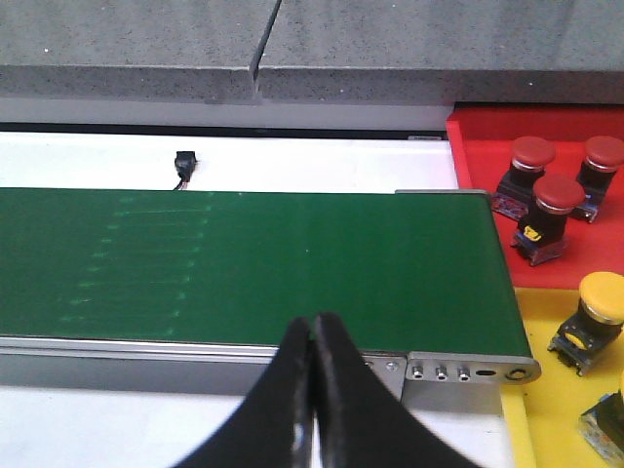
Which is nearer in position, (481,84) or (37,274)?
(37,274)

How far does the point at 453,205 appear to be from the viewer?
1.280 ft

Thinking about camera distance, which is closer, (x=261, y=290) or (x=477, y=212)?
(x=261, y=290)

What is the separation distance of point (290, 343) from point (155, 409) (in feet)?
0.996

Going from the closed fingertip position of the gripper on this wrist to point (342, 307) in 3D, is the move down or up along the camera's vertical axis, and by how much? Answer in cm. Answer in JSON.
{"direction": "down", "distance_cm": 2.6}

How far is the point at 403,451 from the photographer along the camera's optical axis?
6.2cm

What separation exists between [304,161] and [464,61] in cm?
19.9

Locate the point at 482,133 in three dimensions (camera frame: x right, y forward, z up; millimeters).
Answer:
(198, 552, 103)

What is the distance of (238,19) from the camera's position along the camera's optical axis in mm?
599

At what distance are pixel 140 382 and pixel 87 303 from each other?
0.070 metres

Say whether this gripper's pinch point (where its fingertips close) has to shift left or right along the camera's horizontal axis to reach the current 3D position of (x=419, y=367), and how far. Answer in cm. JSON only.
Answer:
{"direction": "right", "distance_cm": 6.6}

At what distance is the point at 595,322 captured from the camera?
0.323 meters

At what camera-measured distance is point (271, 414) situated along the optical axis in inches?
2.87

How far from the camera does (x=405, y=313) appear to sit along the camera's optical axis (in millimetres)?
322

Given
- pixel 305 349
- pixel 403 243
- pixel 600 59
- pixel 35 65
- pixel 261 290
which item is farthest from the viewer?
pixel 35 65

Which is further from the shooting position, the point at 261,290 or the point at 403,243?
the point at 403,243

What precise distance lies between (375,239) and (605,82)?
315 mm

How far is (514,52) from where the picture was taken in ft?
1.683

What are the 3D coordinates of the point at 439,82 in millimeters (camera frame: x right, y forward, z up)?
(136, 506, 147)

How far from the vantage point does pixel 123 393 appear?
365 mm

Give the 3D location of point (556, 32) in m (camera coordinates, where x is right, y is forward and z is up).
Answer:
(0.277, 0.543, 0.213)

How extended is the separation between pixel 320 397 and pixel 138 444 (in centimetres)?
30.3

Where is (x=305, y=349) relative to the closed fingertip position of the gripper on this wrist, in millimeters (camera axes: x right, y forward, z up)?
(-4, -22, 7)

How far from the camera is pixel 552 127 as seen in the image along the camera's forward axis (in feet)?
1.770

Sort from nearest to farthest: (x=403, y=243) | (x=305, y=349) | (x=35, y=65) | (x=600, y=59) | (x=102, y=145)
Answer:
(x=305, y=349), (x=403, y=243), (x=600, y=59), (x=35, y=65), (x=102, y=145)

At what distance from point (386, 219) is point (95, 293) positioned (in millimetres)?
224

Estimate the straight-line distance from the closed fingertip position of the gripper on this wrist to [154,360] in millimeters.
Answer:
242
